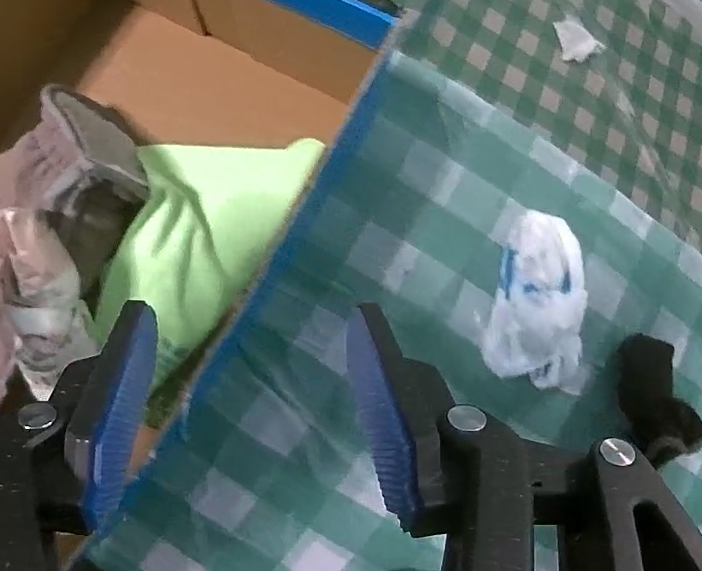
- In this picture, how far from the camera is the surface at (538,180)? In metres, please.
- about 0.320m
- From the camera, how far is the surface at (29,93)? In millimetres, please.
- about 296mm
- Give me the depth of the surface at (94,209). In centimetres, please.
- about 25.9cm
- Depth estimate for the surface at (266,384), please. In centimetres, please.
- about 30.2cm
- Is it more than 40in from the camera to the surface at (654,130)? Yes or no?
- no
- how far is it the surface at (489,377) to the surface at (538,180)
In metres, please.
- about 0.125m
